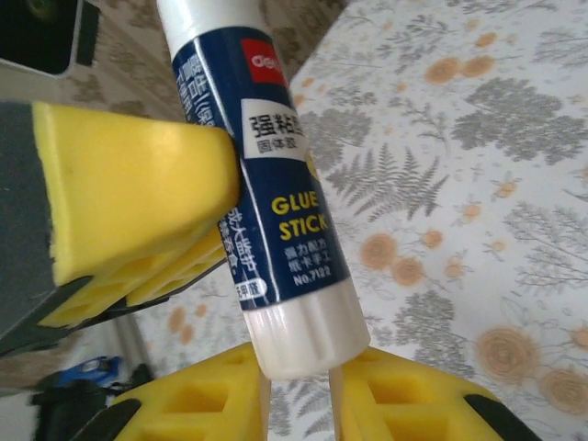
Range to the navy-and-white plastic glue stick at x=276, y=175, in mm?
70mm
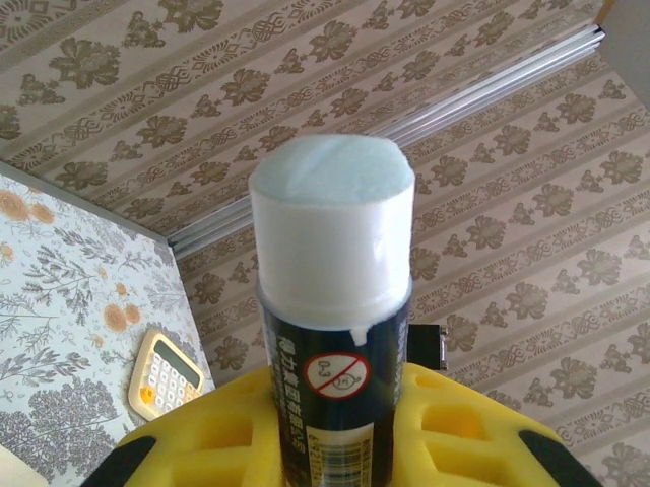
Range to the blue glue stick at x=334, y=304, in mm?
56mm
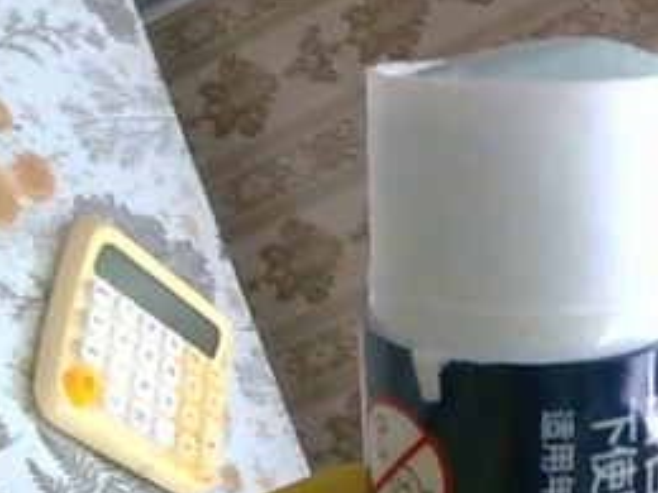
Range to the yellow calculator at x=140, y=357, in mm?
559mm
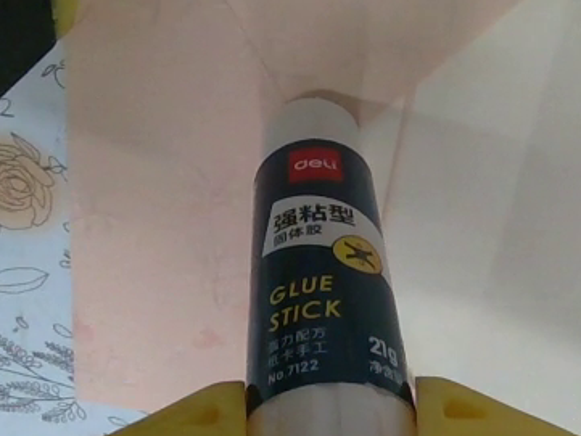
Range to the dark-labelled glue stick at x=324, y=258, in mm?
96mm
